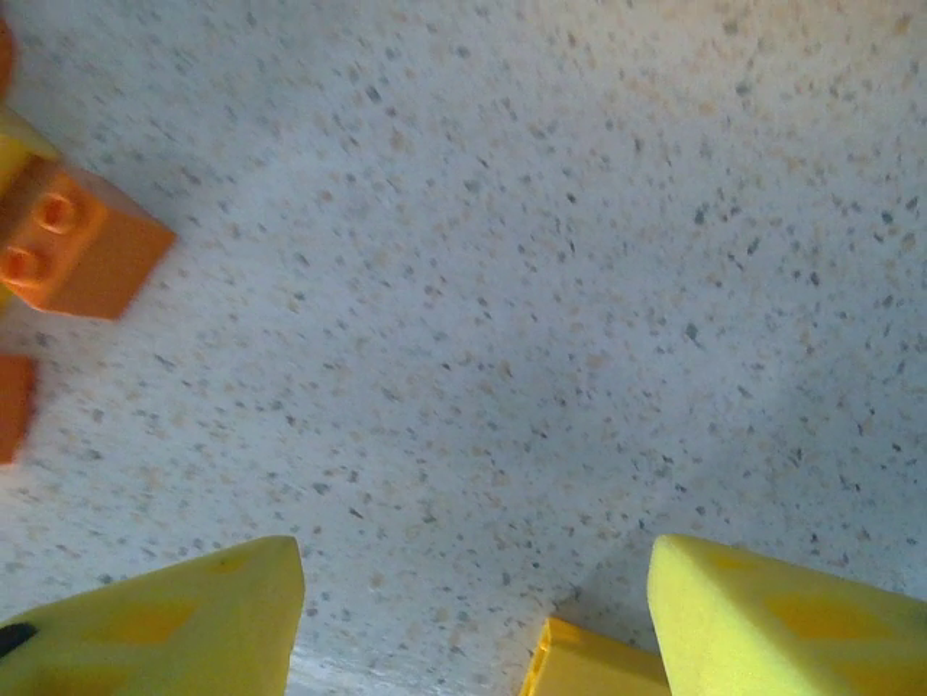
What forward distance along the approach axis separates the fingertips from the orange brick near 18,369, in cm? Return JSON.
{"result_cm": 7.6}
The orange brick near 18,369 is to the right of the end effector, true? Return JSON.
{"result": false}
